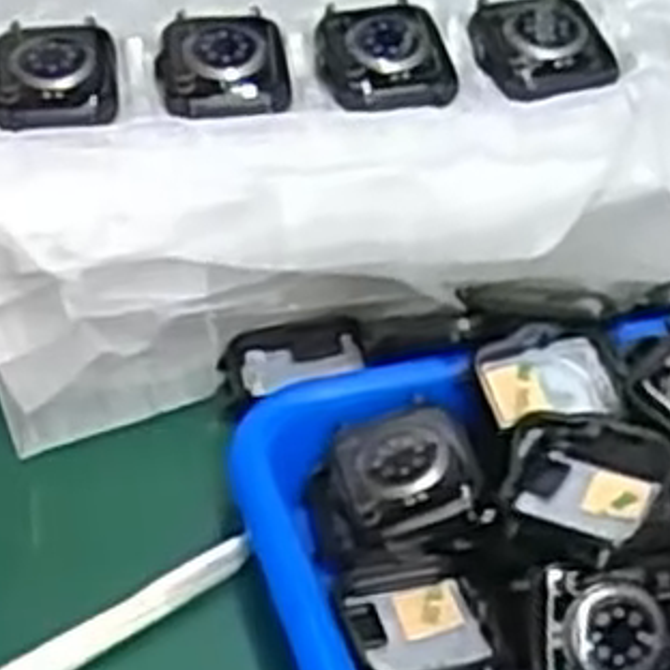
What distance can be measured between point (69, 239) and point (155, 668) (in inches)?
4.71

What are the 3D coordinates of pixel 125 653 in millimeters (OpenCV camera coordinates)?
(-54, 82, 372)

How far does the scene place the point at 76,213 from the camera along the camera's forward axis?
15.92 inches

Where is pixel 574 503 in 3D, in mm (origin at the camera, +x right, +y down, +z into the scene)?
(62, 44, 383)

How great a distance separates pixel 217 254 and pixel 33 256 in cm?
5.2

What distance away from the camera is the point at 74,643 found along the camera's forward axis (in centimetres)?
36.7

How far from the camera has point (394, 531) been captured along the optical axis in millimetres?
374

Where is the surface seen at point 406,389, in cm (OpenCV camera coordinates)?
(2.0, 1.5, 41.2)

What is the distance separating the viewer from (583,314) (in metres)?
0.416

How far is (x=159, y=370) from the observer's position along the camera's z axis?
17.22 inches

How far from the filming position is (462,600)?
38.3cm

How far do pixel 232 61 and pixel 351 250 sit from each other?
7.2cm

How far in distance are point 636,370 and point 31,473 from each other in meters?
0.176

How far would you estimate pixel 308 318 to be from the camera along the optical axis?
450 mm

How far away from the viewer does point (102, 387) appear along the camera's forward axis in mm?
435

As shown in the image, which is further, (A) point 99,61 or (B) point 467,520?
(A) point 99,61

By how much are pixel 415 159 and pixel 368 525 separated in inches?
4.08

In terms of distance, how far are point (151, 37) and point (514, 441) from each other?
16.3cm

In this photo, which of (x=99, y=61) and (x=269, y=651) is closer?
(x=269, y=651)

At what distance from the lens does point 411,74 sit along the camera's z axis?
432 millimetres
